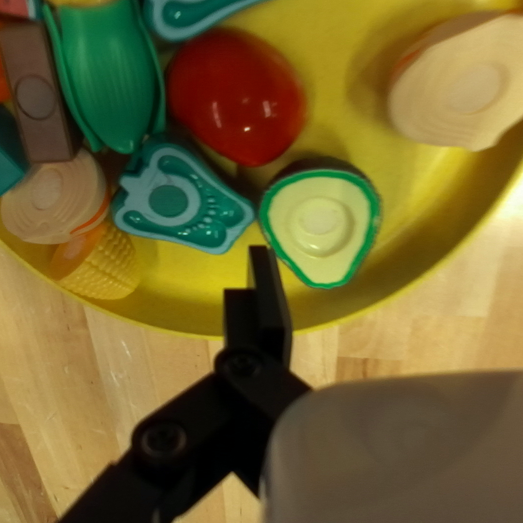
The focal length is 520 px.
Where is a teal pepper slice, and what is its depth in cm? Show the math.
Position in the image: (179, 203)
Edges: (127, 166), (227, 250)
Size in the image = √((227 − 127)² + (250 − 166)²) = 131 px
True size ≈ 5.8 cm
Depth = focal length × true size / size in the image = 520 × 5.8 / 131 = 23.0 cm
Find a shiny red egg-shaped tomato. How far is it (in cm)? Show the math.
Position in the image: (236, 94)
Edges: (180, 47), (293, 141)
Size in the image = √((293 − 180)² + (141 − 47)²) = 147 px
True size ≈ 5.6 cm
Depth = focal length × true size / size in the image = 520 × 5.6 / 147 = 19.8 cm
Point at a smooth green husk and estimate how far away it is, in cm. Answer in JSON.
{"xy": [111, 72], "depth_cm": 18.8}
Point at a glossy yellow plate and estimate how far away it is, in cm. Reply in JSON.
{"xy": [435, 218], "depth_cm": 22.2}
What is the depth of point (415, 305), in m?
0.26
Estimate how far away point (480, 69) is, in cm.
17.1
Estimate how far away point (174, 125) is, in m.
0.22
